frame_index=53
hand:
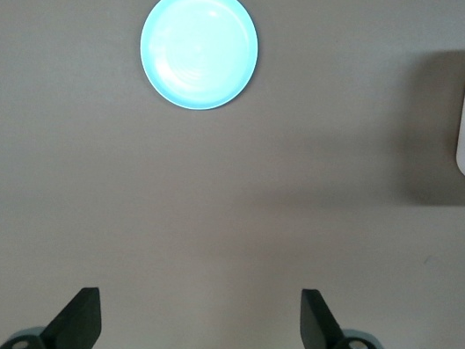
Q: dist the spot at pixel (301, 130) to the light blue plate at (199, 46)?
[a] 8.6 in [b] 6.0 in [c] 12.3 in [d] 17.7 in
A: a
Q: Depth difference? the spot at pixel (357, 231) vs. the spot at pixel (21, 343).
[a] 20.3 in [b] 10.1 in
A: a
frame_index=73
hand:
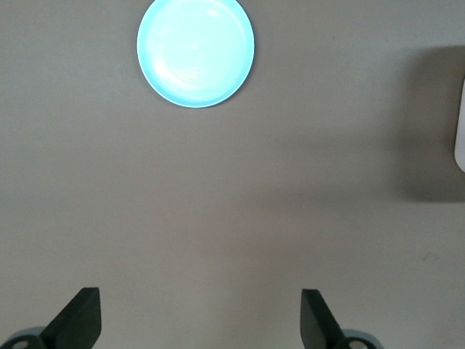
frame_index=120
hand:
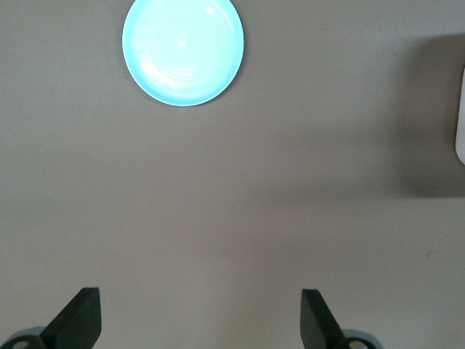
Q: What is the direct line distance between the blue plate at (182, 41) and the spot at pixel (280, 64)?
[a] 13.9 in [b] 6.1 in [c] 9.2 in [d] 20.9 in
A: b
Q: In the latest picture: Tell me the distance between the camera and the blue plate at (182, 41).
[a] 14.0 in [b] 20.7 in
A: b
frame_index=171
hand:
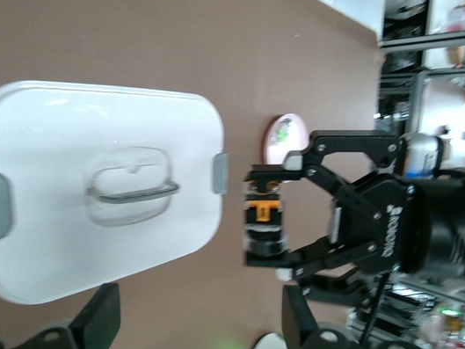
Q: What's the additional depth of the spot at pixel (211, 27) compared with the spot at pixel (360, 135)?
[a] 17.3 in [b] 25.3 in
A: a
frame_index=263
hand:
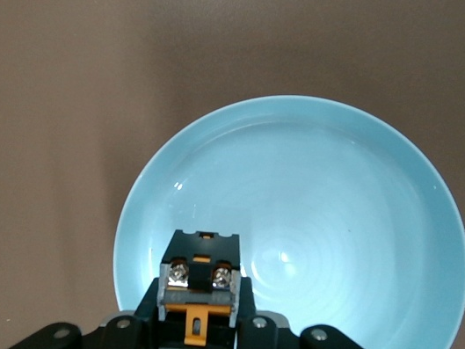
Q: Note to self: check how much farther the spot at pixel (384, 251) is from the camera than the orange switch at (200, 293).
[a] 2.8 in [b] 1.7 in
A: a
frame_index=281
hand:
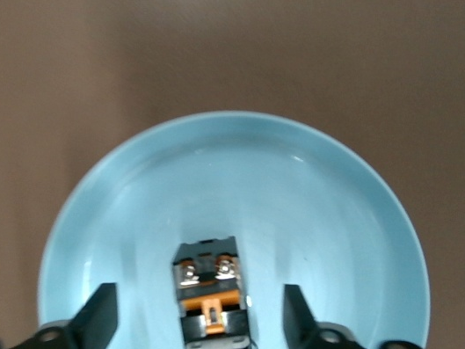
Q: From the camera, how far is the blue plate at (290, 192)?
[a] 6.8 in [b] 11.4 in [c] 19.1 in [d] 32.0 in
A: a
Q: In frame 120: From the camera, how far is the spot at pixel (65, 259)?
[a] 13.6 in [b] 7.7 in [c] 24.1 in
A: c
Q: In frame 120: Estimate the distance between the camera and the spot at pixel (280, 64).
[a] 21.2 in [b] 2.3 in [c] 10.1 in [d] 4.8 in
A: a
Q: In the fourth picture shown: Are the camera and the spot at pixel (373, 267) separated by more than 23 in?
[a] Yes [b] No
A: b
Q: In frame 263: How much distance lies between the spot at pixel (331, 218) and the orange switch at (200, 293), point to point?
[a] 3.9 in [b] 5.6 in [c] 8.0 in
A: a
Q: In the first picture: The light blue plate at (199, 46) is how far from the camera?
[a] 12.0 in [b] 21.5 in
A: b
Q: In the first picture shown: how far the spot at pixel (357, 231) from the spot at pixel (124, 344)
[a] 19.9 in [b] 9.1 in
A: a
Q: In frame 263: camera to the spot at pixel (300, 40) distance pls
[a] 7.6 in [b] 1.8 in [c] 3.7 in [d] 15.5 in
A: a
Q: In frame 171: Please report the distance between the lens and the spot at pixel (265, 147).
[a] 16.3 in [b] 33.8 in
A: b
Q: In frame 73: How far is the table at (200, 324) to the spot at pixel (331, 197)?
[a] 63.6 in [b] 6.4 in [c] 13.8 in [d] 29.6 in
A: c
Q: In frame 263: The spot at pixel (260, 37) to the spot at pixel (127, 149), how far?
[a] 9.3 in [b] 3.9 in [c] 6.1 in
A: b
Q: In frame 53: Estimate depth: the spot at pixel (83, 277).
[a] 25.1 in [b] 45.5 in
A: a
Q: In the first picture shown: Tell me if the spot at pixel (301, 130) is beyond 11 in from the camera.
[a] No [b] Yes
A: b
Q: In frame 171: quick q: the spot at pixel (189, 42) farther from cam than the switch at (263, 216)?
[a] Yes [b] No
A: a
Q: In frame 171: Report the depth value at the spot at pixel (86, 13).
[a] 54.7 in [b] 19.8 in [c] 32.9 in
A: b
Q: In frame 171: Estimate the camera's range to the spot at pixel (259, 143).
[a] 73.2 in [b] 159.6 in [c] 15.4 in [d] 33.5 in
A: d
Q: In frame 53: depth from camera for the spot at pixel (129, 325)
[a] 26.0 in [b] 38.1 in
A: a
